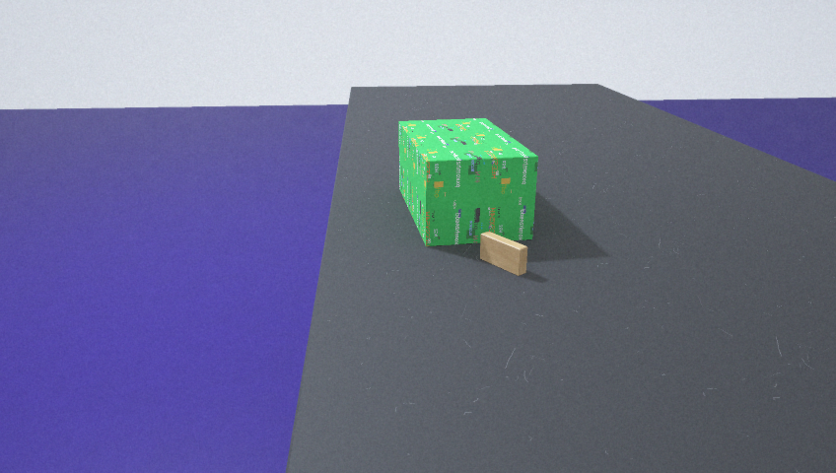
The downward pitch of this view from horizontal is 22 degrees.
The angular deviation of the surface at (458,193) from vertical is 0 degrees.
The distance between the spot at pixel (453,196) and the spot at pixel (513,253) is 9.9 cm.
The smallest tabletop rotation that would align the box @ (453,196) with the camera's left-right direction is 81 degrees.
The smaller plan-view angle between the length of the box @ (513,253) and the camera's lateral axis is 51 degrees.
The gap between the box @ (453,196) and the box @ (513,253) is 3.7 cm.
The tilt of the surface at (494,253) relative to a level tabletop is 90 degrees.
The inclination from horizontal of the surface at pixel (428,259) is 0 degrees.
